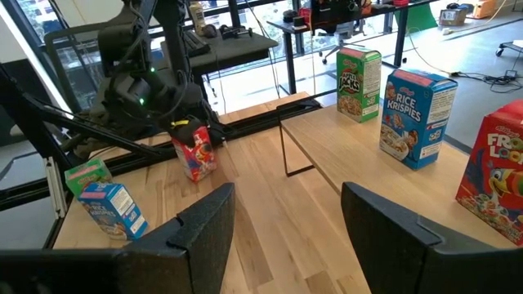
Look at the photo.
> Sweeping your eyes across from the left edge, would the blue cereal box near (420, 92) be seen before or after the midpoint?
after
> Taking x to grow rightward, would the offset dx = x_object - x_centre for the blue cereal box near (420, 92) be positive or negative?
positive
